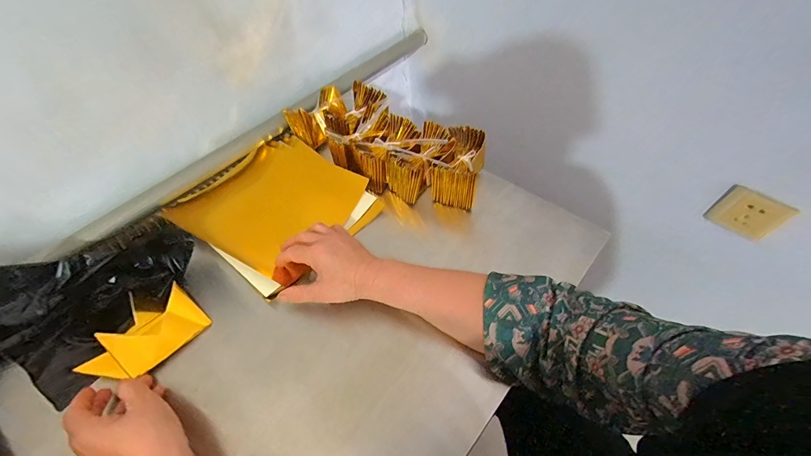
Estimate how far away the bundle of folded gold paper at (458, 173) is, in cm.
55.5
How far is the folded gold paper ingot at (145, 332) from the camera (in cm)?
43.0
